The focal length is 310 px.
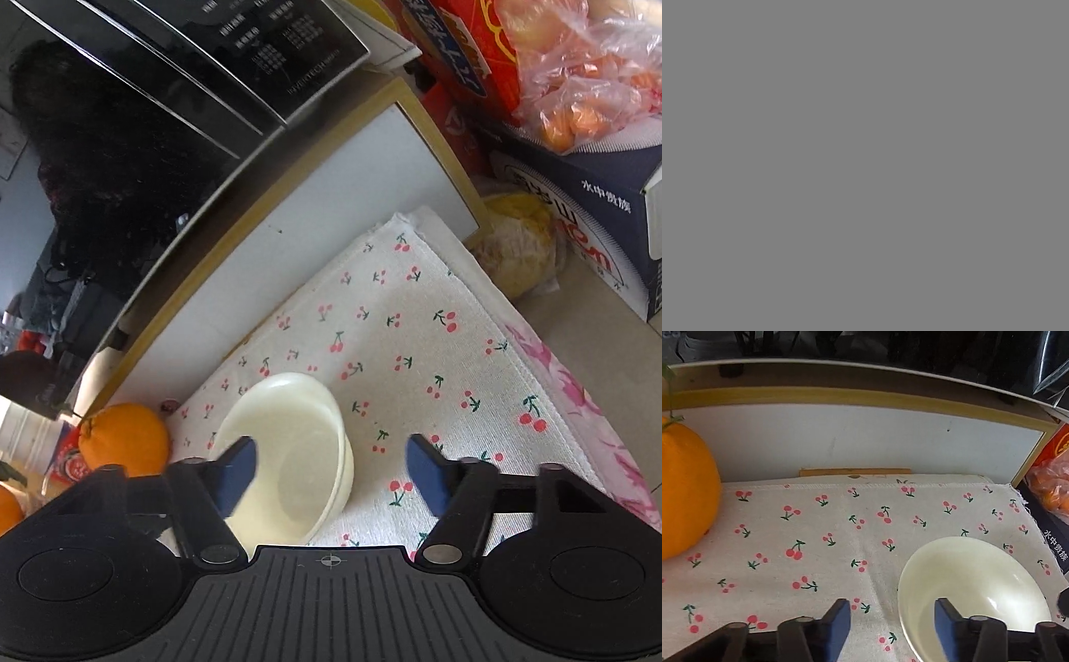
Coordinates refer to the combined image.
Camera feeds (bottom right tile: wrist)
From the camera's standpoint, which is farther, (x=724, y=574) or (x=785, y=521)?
(x=785, y=521)

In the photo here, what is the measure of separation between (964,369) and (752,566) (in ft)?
0.679

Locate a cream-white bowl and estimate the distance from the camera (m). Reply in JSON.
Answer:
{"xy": [973, 583], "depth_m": 0.205}

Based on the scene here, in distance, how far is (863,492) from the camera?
0.279 meters

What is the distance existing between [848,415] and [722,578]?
0.546 ft

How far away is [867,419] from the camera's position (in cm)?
27.3

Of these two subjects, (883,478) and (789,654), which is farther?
(883,478)

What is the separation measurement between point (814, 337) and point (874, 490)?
153 mm

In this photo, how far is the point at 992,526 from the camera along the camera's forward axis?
11.29 inches

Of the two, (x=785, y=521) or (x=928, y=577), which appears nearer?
(x=928, y=577)

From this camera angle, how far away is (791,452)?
27.2cm

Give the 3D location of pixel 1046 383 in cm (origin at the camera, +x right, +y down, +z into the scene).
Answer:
(15.4, -10.4, 22.5)

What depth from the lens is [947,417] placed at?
295mm

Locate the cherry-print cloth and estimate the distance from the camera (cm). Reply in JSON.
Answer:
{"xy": [812, 542], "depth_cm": 23.0}

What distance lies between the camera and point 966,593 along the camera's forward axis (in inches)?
7.95

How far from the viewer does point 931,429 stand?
0.299m

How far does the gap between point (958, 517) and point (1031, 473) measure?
0.328 metres

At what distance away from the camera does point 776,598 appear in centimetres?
19.1

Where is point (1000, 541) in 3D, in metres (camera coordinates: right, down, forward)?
(0.130, 0.042, 0.277)
